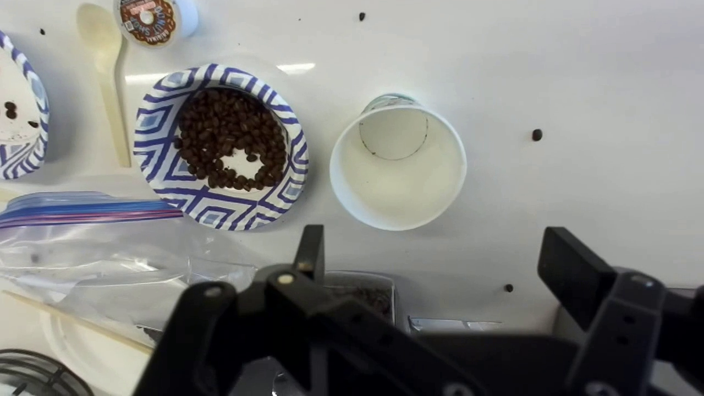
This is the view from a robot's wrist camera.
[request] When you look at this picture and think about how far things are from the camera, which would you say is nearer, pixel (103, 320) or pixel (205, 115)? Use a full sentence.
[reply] Checking pixel (103, 320) against pixel (205, 115), the one with less depth is pixel (205, 115).
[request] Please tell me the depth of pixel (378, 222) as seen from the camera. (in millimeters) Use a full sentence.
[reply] Along the camera's viewing axis, pixel (378, 222) is 278 millimeters out.
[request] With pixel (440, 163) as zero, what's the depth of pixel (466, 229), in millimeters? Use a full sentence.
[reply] Relative to pixel (440, 163), pixel (466, 229) is further back by 99 millimeters.
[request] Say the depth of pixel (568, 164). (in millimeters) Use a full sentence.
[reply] In camera coordinates, pixel (568, 164) has a depth of 372 millimeters.
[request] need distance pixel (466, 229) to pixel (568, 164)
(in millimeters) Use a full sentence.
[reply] The distance from pixel (466, 229) to pixel (568, 164) is 111 millimeters.
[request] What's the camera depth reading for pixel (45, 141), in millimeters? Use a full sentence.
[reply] In camera coordinates, pixel (45, 141) has a depth of 351 millimeters.
